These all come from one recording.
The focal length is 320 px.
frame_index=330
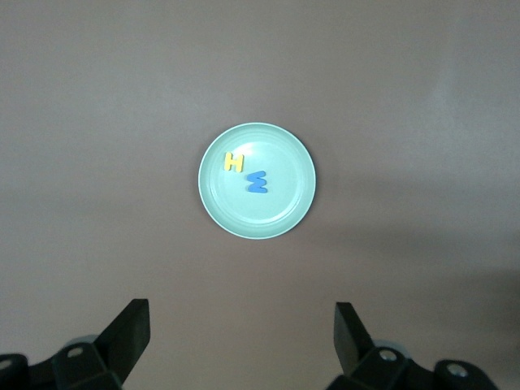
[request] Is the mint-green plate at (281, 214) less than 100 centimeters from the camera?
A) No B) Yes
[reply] B
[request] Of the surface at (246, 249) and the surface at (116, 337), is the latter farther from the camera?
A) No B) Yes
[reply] A
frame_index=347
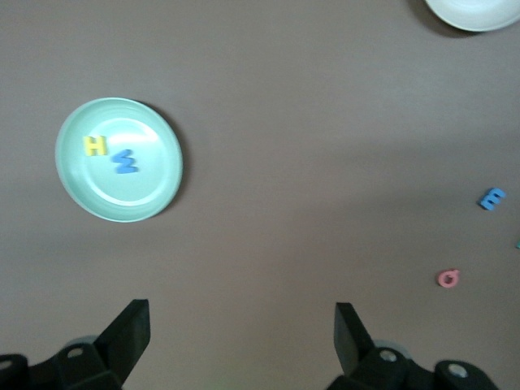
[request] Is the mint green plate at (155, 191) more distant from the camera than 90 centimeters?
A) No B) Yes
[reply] A
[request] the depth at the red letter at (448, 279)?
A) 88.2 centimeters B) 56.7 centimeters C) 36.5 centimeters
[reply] B
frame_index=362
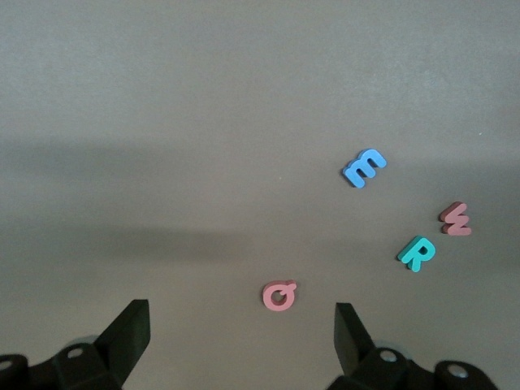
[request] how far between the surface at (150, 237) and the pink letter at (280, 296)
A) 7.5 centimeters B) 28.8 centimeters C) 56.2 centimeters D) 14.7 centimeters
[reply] D
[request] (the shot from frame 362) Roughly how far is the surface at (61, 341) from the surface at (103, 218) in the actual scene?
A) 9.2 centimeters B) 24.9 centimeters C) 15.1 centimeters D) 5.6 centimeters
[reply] C
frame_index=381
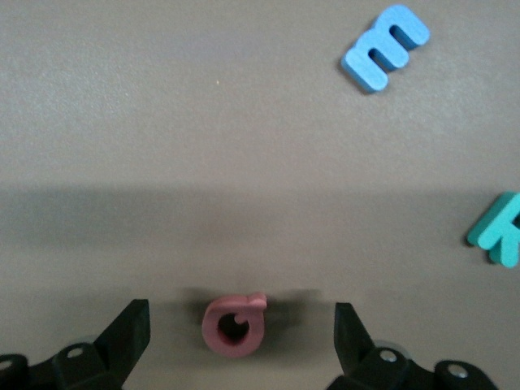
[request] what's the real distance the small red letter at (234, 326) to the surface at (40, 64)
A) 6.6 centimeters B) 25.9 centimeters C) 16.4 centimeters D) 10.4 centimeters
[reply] C
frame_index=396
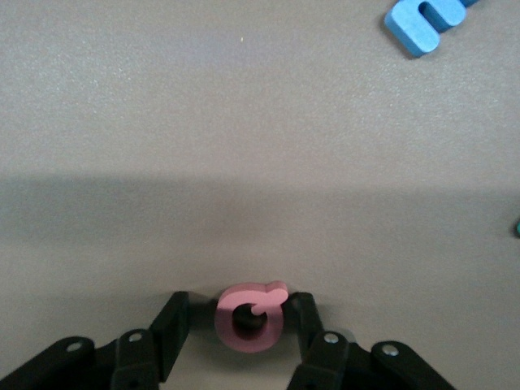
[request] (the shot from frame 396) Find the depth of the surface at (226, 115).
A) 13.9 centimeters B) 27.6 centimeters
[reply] A
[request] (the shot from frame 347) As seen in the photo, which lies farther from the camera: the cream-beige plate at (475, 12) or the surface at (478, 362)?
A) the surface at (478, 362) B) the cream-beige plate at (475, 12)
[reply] A
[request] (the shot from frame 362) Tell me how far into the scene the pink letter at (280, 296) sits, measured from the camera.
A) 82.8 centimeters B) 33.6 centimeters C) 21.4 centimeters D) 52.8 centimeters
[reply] B
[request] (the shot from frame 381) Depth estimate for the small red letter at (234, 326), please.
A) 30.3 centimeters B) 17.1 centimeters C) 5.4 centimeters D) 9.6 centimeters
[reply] B
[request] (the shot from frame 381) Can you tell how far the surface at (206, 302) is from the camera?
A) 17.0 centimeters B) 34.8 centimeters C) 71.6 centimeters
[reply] A
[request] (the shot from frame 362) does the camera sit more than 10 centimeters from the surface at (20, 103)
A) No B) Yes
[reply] B
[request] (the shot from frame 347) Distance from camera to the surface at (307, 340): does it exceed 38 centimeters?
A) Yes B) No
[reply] A
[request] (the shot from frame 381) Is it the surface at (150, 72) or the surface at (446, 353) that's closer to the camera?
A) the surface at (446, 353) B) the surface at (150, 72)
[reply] B
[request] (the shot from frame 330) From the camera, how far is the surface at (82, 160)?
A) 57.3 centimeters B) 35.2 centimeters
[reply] A
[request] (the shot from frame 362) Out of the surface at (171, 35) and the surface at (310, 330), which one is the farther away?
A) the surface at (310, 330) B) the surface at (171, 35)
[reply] A
